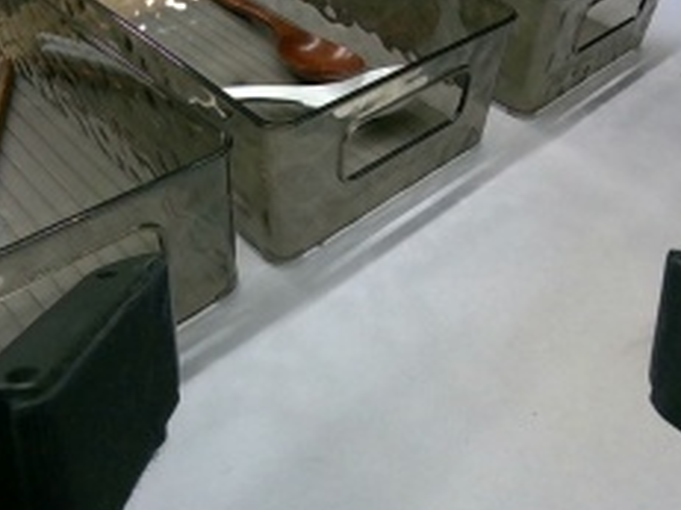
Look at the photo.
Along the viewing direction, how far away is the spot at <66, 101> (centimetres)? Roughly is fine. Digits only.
34
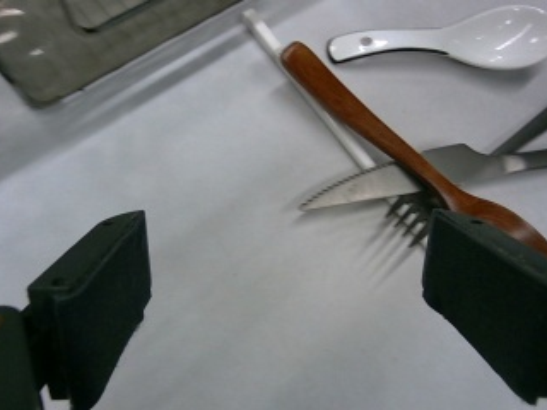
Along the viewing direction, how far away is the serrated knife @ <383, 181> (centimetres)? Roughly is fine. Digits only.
19
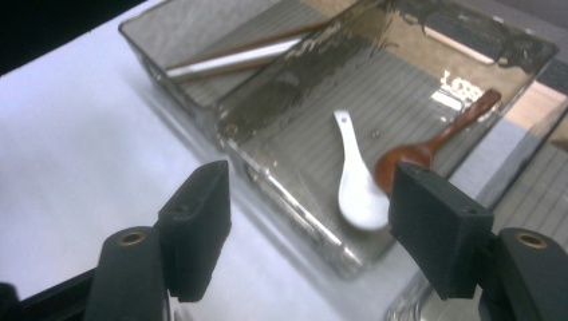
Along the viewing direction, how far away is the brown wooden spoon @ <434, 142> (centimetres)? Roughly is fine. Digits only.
27
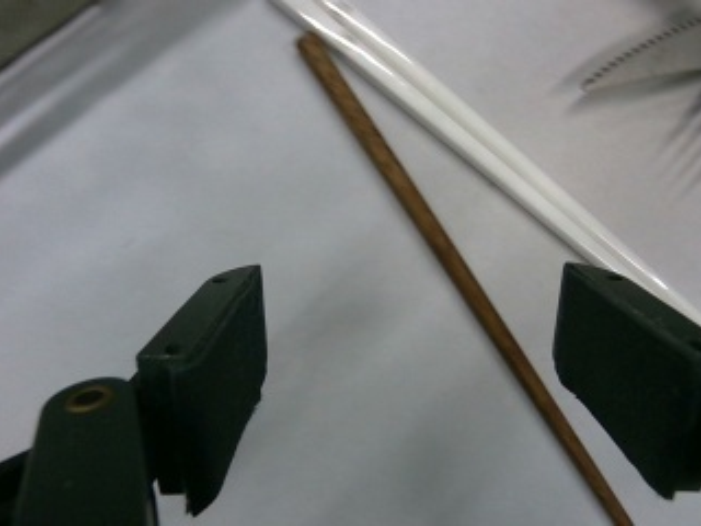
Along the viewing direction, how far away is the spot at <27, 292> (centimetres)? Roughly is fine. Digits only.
14
